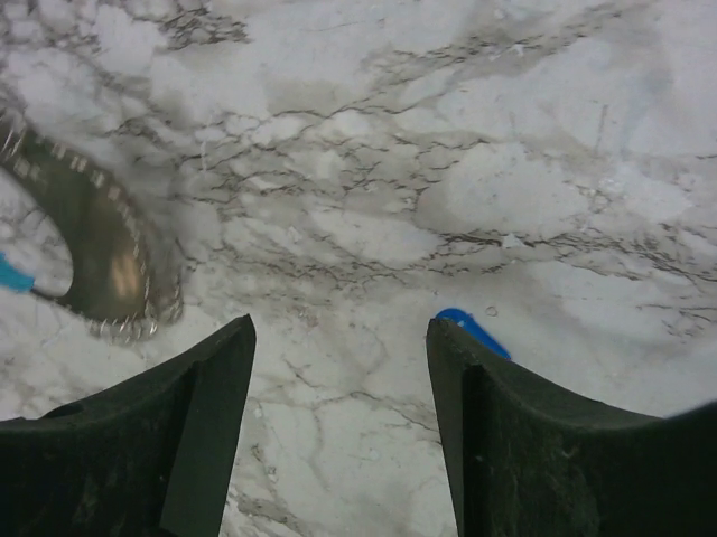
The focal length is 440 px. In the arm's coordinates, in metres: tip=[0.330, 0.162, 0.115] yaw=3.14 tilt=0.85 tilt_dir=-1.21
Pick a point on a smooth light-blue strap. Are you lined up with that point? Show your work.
Smooth light-blue strap: at (18, 282)
Spot straight below the gripper: (414, 286)
Offset right in the image ≈ -0.256 m
Offset up in the image ≈ -0.001 m
Image right, in the arm's axes = (cos(yaw), sin(yaw)) = (cos(3.14), sin(3.14)) = (-1.000, 0.002)
Image up, in the arm's axes = (-sin(yaw), cos(yaw)) = (-0.002, -1.000)
Move = offset right × image right + offset up × image up = -0.256 × (-1.000, 0.002) + (-0.001) × (-0.002, -1.000) = (0.256, 0.000) m
New position = tip + move = (0.330, 0.162) + (0.256, 0.000) = (0.586, 0.162) m
Length of the move = √(0.256² + 0.000²) = 0.256 m
Lined up (within 0.02 m)? 0.256 ≥ 0.02, so no
